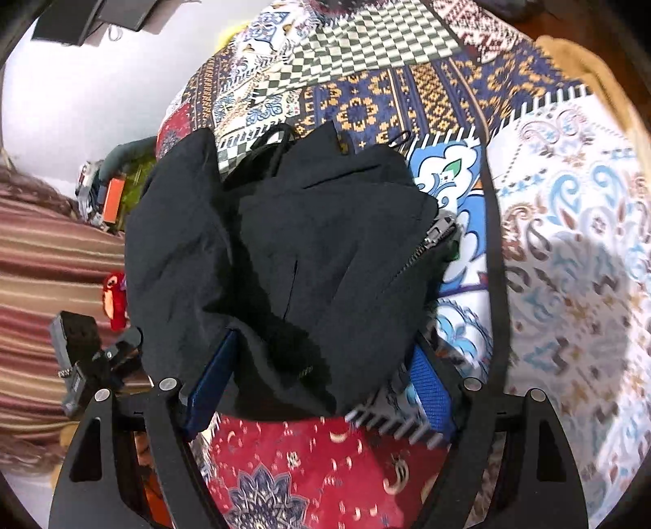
Tell me the distance between the camera and the point at x=247, y=401. Give it in meters. Tell me briefly. -> The depth is 0.111 m.
Estimate depth: the point at x=110, y=185. Give it in meters. Tell me briefly. -> The camera is 1.063 m from the point at x=110, y=185.
Need depth of the point at x=102, y=261 from the camera. Give it in meters. Tell me briefly. -> Looks like 1.322 m.
Can you estimate how far the point at x=176, y=132 is from the point at x=428, y=169? Give it in meters. Tell me briefly. -> I get 0.543 m.
